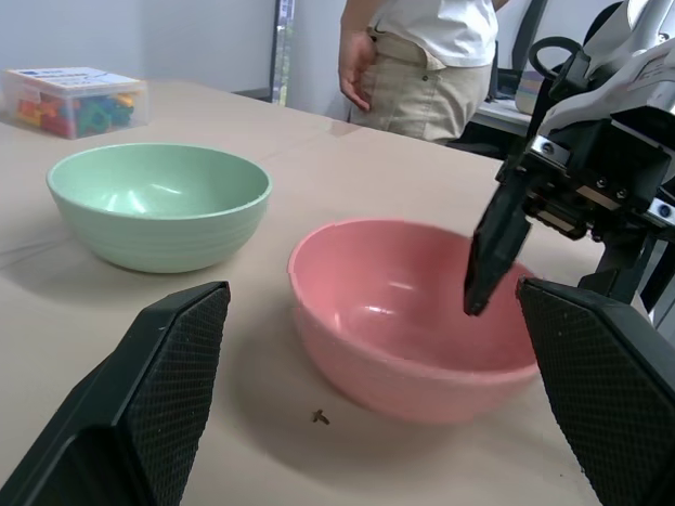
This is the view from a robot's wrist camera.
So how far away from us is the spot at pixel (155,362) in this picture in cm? 6.5 cm
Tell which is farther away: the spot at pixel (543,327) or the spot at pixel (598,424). The spot at pixel (543,327)
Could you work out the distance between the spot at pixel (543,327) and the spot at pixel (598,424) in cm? 2.4 cm
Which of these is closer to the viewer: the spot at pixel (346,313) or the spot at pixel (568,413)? The spot at pixel (568,413)
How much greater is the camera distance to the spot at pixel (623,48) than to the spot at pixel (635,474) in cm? 14.9 cm
